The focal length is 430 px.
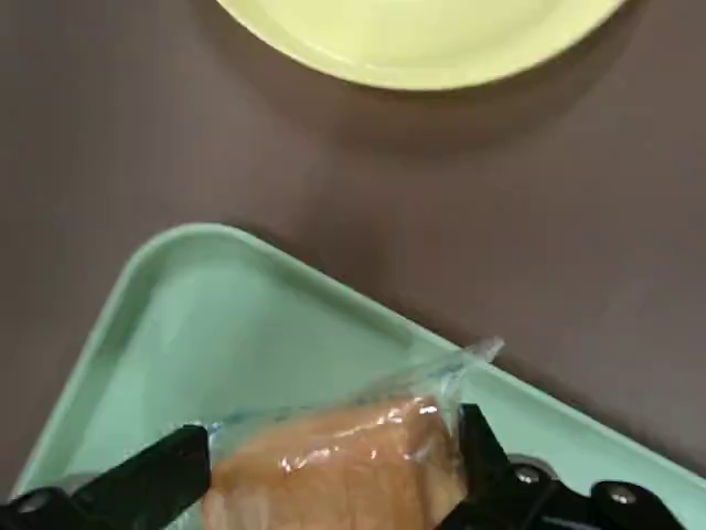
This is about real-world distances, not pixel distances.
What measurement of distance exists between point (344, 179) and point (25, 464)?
0.173 metres

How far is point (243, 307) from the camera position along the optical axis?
16.6 cm

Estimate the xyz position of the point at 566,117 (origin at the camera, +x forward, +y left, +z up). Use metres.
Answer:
(0.161, -0.080, 0.058)

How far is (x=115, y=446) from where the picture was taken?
17.1cm

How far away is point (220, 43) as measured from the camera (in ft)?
0.525

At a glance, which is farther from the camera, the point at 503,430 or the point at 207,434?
the point at 503,430

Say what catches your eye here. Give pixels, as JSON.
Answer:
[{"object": "clear-wrapped orange-brown bread pack", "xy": [331, 468]}]

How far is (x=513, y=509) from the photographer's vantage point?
81 millimetres

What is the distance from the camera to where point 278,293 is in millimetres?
165

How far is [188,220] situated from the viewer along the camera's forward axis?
0.165 metres

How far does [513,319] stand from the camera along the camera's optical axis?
0.169 m

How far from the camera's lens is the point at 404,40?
0.509 feet

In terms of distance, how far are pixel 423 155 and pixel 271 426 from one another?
112mm

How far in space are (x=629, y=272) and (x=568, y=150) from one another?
0.053 metres

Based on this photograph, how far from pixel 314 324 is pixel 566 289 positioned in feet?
0.327

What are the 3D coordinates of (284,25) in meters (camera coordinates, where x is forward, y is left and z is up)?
(0.150, 0.025, 0.087)
